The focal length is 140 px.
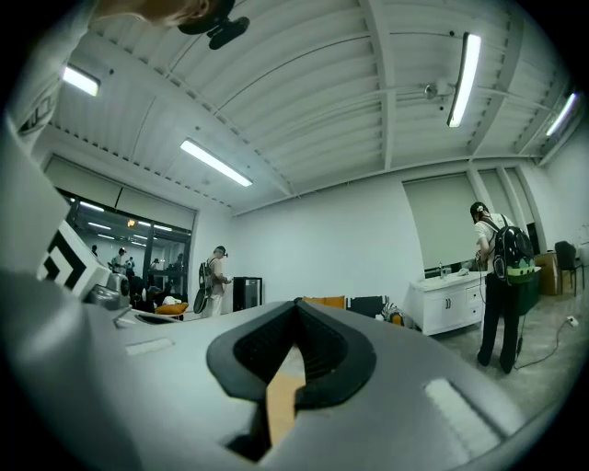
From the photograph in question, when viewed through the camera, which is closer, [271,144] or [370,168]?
[271,144]

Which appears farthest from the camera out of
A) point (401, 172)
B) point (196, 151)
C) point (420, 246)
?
point (401, 172)

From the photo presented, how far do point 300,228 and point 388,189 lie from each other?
1772 mm

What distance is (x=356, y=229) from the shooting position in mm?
2217

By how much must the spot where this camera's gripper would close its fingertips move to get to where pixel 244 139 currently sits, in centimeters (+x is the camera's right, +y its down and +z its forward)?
(-68.2, -134.2, 154.2)

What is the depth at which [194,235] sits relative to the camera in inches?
110.30

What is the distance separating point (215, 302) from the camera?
86.48 inches

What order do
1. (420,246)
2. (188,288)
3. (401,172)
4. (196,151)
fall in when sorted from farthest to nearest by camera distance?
1. (188,288)
2. (401,172)
3. (420,246)
4. (196,151)

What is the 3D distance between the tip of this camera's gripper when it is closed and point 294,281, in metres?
2.59

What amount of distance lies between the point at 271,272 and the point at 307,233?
3.688 ft

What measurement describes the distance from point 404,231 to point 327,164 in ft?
5.49

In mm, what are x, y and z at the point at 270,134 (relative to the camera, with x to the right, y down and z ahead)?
(-323, -1309, 1620)

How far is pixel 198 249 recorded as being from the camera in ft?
9.02

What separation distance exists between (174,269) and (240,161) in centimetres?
276.4

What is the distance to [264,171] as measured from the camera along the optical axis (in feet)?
6.93

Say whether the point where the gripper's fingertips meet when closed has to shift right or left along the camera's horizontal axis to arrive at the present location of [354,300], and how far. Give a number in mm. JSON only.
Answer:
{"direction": "right", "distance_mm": 945}

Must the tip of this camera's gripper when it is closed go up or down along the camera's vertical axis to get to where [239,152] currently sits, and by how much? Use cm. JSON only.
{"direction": "up", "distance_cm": 119.0}

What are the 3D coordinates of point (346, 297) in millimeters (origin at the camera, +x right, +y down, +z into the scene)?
(834, 1041, 2031)

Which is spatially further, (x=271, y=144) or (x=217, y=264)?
(x=217, y=264)

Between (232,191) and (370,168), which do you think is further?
(232,191)

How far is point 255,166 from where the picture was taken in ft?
7.28

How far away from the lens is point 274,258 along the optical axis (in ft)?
9.47

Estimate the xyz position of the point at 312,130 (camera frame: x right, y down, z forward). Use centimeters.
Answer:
(23.7, -134.3, 157.2)

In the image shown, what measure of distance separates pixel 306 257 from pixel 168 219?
312.5 cm

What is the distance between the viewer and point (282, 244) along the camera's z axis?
2865mm

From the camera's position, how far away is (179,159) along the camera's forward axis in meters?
1.79

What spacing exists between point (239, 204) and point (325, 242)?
250.9 cm
